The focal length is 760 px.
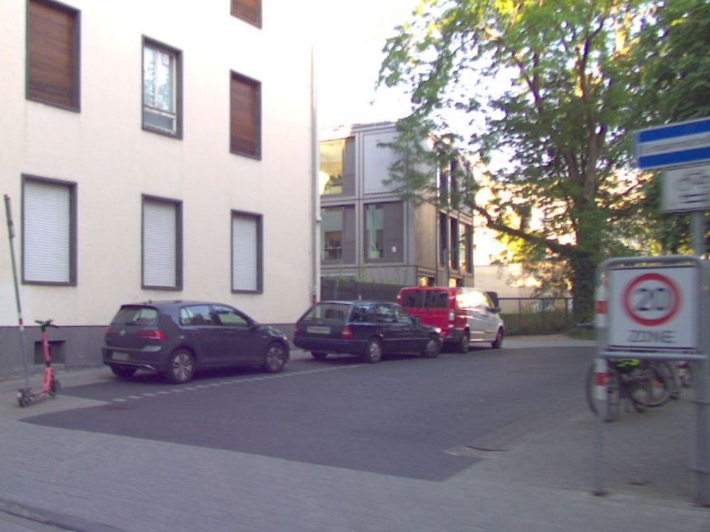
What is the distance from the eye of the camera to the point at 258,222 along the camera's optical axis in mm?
20261

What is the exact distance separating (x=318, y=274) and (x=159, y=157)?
23.1ft

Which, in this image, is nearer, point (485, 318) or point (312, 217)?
point (312, 217)

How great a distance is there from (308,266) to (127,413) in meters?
12.3

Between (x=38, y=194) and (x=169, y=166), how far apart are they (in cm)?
372

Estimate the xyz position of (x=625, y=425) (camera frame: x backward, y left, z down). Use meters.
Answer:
(-9.11, -2.93, 1.74)

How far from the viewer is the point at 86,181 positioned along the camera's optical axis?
15.0m

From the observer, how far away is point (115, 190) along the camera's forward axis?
15.7 meters

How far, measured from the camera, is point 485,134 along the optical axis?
32725 millimetres

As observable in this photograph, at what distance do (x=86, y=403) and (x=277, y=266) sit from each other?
33.4 ft

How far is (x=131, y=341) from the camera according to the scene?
13.0 m

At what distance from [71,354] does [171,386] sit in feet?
9.13

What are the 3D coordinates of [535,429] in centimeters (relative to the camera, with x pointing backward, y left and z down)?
(-925, -202, 182)

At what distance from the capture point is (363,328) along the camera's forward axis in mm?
17784

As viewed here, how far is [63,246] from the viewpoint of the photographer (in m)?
14.6

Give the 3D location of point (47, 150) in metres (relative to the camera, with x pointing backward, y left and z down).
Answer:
(-14.15, 5.94, -2.22)

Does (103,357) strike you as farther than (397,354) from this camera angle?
No

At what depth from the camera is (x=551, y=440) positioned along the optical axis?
8398 millimetres

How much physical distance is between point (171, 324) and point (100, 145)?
15.3 feet

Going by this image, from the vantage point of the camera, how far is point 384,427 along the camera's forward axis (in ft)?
29.6

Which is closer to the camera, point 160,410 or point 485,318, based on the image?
point 160,410

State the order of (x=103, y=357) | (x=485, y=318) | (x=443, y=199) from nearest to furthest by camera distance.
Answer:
(x=103, y=357)
(x=485, y=318)
(x=443, y=199)

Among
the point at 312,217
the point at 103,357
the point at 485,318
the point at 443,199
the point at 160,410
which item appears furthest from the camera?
the point at 443,199
